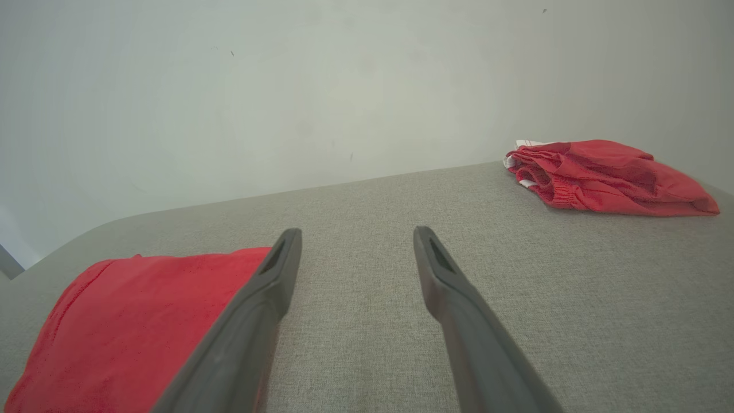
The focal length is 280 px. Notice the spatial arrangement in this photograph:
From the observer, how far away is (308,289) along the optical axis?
0.839ft

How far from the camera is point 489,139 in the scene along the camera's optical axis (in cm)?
58.7

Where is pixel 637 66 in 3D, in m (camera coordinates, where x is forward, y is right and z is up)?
(0.498, 0.505, 0.303)

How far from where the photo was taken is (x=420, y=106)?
0.571 m

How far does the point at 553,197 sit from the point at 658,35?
484 mm

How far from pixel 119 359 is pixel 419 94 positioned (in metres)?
0.588

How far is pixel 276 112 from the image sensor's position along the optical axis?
1.979 ft

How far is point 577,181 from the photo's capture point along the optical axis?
278mm

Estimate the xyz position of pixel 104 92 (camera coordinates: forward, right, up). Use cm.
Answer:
(61.2, -60.2, 31.0)

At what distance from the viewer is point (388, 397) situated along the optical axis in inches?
6.76

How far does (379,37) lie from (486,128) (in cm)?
27.5

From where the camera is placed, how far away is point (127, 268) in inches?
10.50

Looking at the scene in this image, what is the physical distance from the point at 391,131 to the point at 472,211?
345 millimetres

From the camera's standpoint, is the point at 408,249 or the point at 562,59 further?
the point at 562,59

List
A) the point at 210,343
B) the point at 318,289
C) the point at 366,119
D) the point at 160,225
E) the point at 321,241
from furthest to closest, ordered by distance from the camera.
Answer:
the point at 366,119 > the point at 160,225 > the point at 321,241 > the point at 318,289 > the point at 210,343

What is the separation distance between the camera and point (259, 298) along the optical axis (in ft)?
0.260

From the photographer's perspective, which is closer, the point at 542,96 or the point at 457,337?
the point at 457,337

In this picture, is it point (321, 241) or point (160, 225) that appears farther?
point (160, 225)

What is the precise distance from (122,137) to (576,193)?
0.911 m

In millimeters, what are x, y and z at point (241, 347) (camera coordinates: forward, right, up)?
(66, -30, -28)

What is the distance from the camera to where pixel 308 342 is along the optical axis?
0.212m

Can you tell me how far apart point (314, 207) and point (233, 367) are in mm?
350

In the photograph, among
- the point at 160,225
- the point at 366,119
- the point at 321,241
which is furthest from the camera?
the point at 366,119
